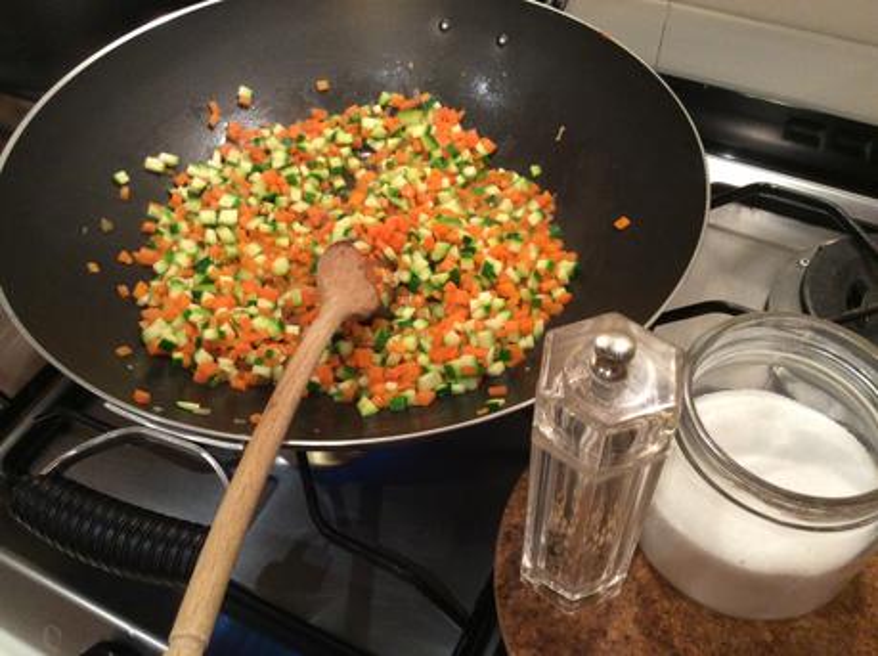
the glass salt shaker, width
Answer: 2.0 inches.
camera to the glass salt shaker distance pls
Answer: 19.1 inches.
Measure the glass salt shaker for me, longest side.
Answer: 4.5 inches.
